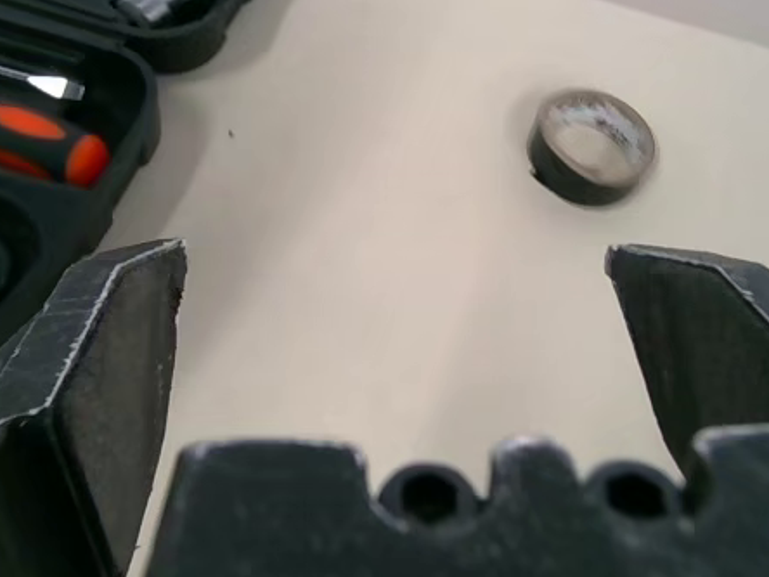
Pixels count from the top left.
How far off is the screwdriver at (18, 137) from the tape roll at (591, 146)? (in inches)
8.9 in or so.
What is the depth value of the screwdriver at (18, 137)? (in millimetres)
The depth is 254 mm.
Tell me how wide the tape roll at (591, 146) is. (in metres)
About 0.050 m, judging by the image.
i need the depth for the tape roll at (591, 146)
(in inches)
That's 11.4 in.
